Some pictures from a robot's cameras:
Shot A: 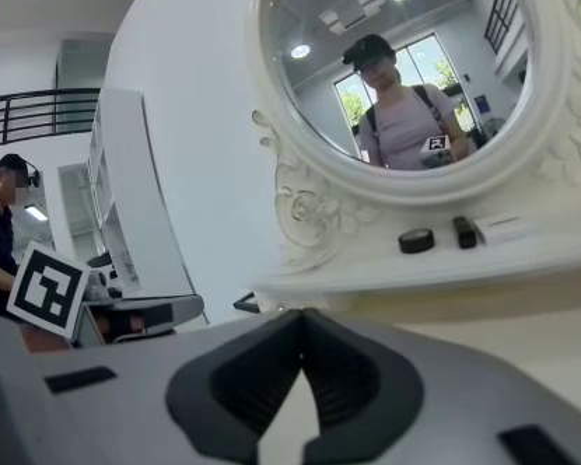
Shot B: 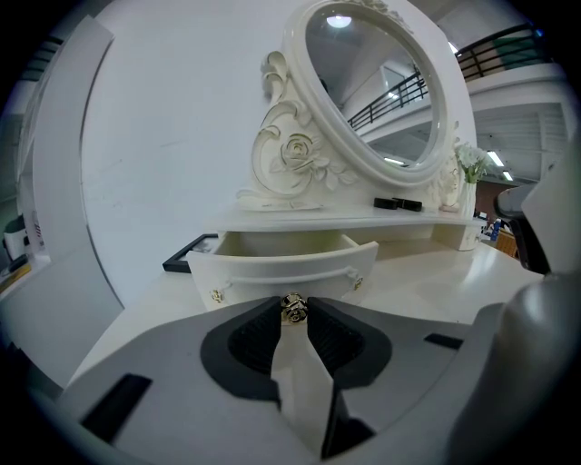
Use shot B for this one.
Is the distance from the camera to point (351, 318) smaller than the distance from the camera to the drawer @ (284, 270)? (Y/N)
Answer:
Y
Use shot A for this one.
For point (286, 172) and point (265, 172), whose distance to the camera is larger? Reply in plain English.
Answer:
Of point (286, 172) and point (265, 172), the one sitting further away is point (265, 172).
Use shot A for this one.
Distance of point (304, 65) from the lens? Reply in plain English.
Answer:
The depth of point (304, 65) is 12.8 inches.
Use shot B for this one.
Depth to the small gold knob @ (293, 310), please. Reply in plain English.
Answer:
The distance between the lens and the small gold knob @ (293, 310) is 3.9 inches.
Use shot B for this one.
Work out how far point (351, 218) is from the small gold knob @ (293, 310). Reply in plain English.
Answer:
The segment joining point (351, 218) and the small gold knob @ (293, 310) has a length of 4.6 inches.
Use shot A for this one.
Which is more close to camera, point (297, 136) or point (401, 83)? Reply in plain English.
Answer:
In the comparison between point (297, 136) and point (401, 83), the closer to the camera is point (401, 83).
